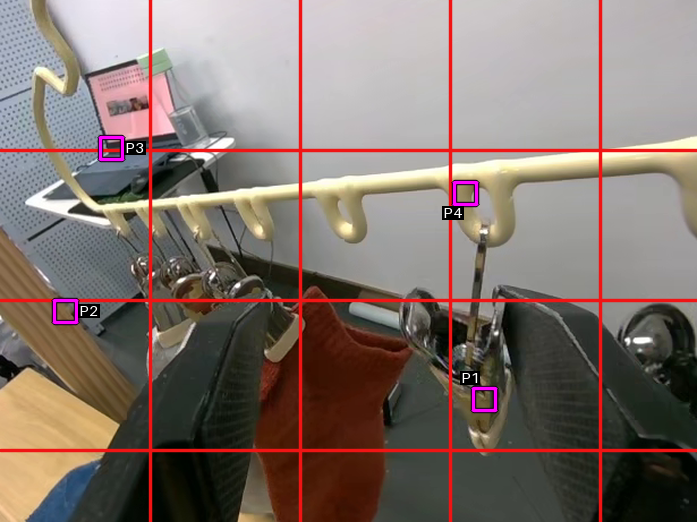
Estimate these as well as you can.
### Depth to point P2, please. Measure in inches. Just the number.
18.1

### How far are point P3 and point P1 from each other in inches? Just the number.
57.8

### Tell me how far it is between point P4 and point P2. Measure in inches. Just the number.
19.5

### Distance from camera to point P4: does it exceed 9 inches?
No.

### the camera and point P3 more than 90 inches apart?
No.

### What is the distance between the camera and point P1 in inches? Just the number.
4.1

